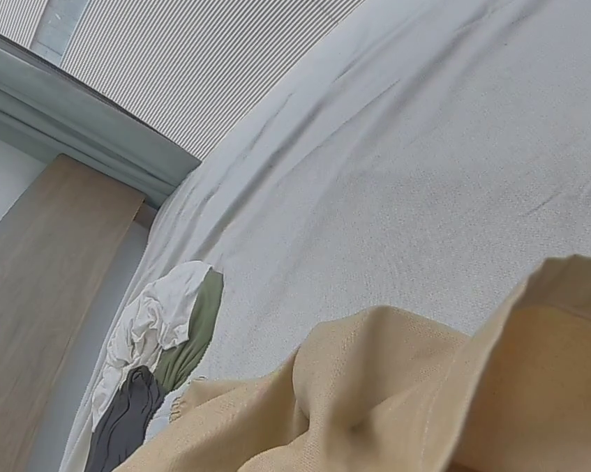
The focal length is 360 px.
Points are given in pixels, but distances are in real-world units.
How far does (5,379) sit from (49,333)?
0.182 m

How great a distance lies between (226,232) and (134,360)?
266mm

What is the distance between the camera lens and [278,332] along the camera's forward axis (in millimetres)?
347

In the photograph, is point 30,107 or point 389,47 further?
point 30,107

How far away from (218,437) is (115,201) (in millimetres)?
1302

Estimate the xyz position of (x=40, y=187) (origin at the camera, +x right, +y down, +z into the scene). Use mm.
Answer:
(-877, -217, 1106)

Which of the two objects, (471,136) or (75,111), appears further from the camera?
(75,111)

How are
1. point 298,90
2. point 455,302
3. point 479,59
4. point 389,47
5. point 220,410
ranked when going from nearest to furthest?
point 220,410, point 455,302, point 479,59, point 389,47, point 298,90

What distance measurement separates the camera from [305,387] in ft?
0.541

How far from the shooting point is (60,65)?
1159 mm

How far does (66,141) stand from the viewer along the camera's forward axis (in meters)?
1.189

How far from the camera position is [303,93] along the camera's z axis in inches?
30.64

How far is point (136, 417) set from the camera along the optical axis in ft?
1.324

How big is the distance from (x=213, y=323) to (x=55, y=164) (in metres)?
1.145

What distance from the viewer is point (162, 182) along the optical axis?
4.427 feet

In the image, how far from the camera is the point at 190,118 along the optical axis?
1.307 meters

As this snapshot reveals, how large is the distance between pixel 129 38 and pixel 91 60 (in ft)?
0.545

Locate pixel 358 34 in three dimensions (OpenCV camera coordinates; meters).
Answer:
(0.138, -0.426, 0.748)

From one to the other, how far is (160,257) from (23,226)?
503 millimetres

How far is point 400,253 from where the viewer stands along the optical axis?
287 millimetres

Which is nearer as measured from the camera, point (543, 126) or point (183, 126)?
point (543, 126)

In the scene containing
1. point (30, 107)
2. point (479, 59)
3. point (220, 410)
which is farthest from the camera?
point (30, 107)

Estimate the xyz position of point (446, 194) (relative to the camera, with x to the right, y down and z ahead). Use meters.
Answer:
(0.118, -0.035, 0.285)
